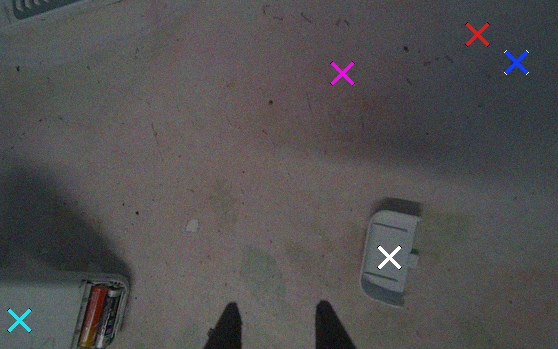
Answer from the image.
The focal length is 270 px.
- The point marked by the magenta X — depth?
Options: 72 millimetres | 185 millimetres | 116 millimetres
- 185 millimetres
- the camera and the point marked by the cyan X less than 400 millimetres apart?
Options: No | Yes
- Yes
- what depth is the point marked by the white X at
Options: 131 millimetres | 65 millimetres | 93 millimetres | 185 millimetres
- 185 millimetres
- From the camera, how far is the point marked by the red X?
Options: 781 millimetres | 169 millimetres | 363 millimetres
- 169 millimetres
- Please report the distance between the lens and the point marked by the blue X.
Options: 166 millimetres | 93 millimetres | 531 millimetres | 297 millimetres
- 166 millimetres
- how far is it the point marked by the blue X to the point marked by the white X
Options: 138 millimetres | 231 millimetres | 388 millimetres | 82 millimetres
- 138 millimetres
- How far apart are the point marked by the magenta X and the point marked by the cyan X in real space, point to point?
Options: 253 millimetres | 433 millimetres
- 253 millimetres
